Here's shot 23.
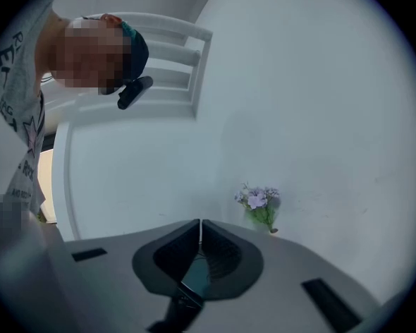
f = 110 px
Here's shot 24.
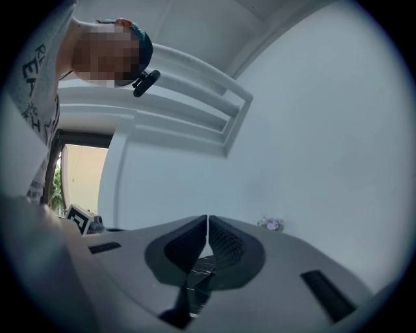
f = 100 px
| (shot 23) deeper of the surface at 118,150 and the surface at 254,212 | the surface at 118,150 |
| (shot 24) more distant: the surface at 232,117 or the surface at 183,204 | the surface at 232,117 |
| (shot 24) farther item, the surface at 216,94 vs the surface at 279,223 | the surface at 216,94 |
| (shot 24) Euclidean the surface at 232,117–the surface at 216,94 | 33.1 cm |
